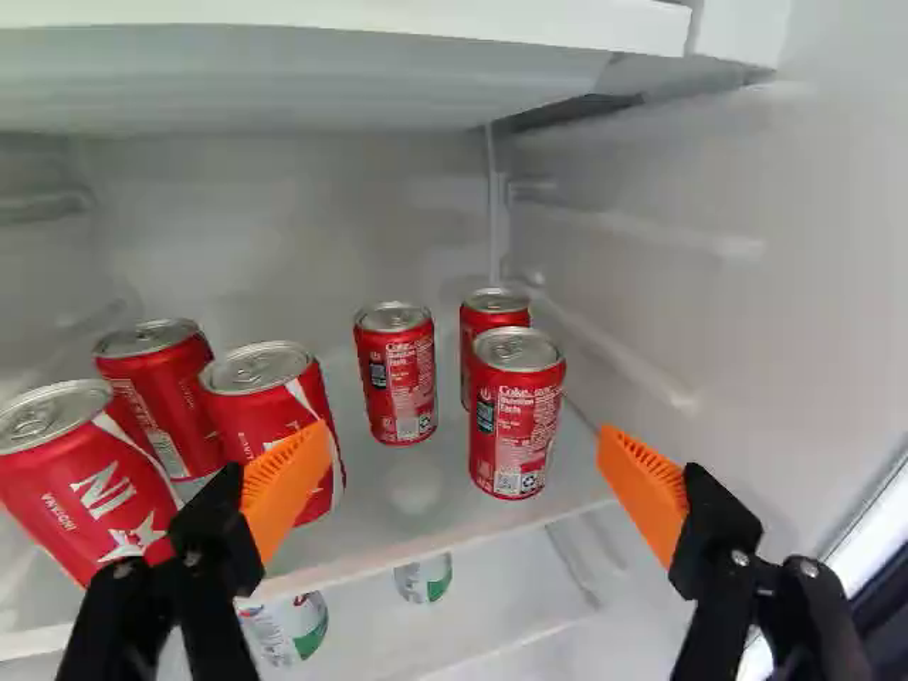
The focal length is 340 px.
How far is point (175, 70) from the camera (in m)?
0.106
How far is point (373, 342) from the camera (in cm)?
22.7
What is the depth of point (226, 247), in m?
0.322
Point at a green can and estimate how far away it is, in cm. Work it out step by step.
Pixel: (423, 580)
Edges: (397, 590), (452, 574)
Size in the image = sqrt((452 - 397)^2 + (590 - 574)^2) = 57 px
True size ≈ 5.3 cm
Depth = focal length * true size / size in the image = 340 * 5.3 / 57 = 31.6 cm
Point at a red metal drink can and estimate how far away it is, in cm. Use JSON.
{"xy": [518, 365], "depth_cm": 18.5}
